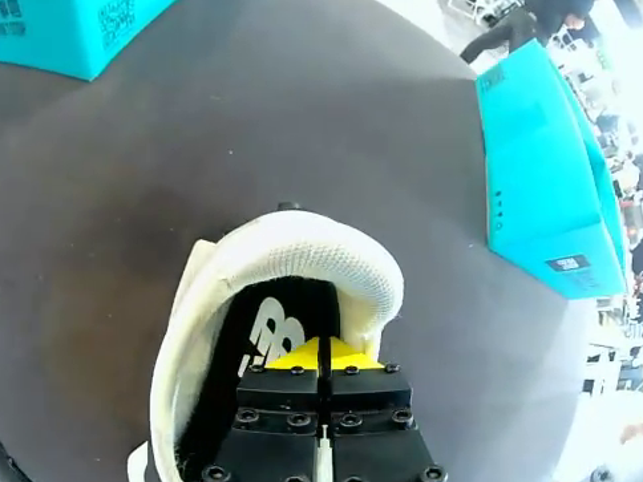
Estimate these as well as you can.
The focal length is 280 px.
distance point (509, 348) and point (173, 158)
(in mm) Estimated: 394 millimeters.
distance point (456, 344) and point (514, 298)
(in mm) Estimated: 130 millimeters.
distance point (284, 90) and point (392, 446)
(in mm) Estimated: 234 millimeters.
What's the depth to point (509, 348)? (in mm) Maybe 270 millimeters.
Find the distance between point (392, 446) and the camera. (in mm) I'd say 56 millimeters.
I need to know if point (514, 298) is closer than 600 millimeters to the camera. Yep.
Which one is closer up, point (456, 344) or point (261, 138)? Point (261, 138) is nearer the lens.
